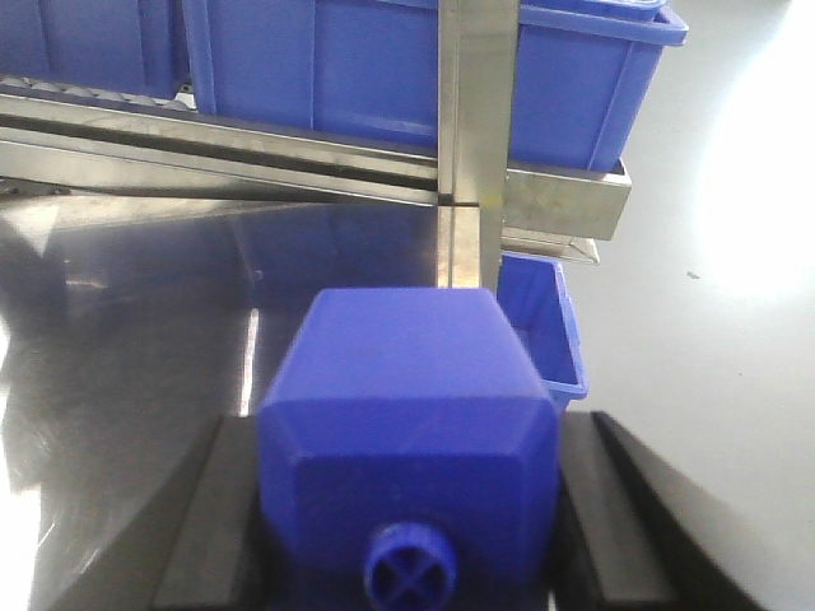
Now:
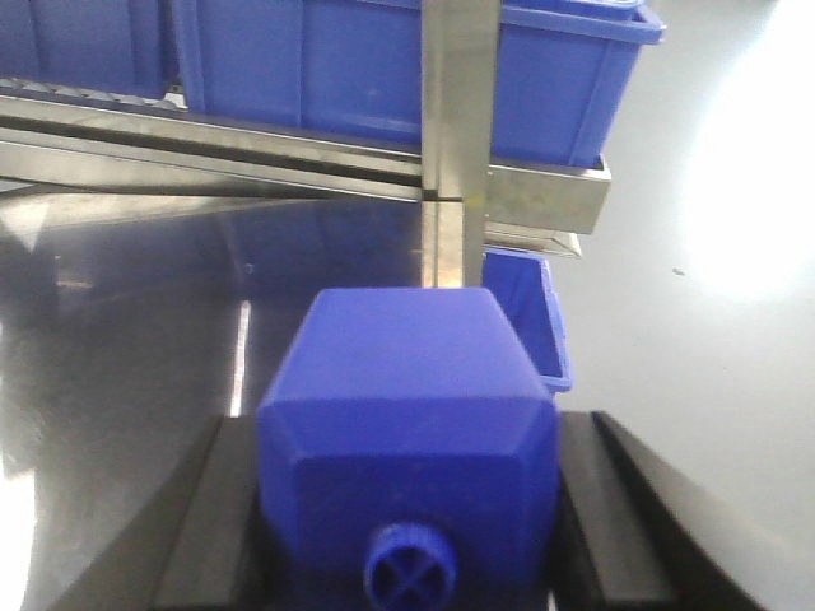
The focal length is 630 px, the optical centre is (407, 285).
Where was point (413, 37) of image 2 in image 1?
[429, 38]
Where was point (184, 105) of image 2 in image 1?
[194, 105]
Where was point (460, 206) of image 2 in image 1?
[476, 211]
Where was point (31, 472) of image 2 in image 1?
[37, 487]
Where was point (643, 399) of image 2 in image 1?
[657, 405]
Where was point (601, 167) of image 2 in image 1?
[621, 171]
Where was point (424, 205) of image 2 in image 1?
[440, 210]
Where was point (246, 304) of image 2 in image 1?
[256, 312]
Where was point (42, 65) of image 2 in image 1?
[52, 65]
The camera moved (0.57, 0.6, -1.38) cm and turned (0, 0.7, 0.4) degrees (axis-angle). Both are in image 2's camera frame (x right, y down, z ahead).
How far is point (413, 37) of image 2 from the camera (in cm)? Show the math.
In image 1: (429, 38)
Lens distortion: small
With the camera's turn undone = (429, 38) rotated by (0, -0.7, -0.4) degrees = (420, 38)
Shift in x = 420 − 413 = 7 px, too small to triangulate
Depth by eye ≈ 61.9 cm
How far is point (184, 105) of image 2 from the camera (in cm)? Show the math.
In image 1: (194, 105)
Lens distortion: small
With the camera's turn undone = (194, 105) rotated by (0, -0.7, -0.4) degrees = (184, 106)
Shift in y = 106 − 105 = 1 px, too small to triangulate
Depth by eye ≈ 69.8 cm
